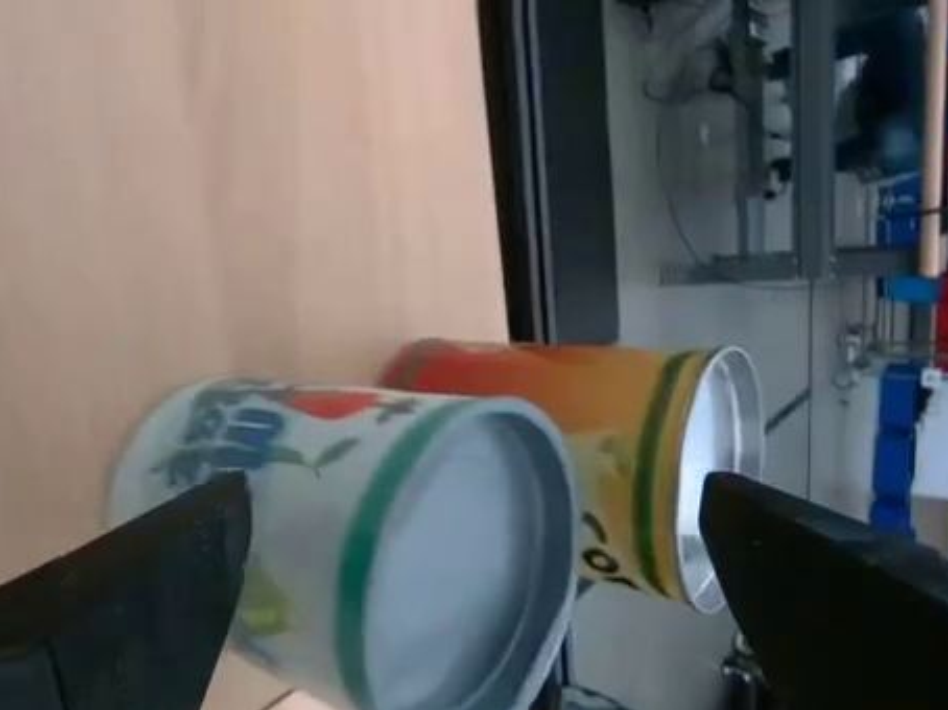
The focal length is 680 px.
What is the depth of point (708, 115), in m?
2.427
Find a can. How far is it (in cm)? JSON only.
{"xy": [412, 577], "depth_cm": 12.2}
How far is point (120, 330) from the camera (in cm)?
15.5
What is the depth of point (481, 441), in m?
0.131
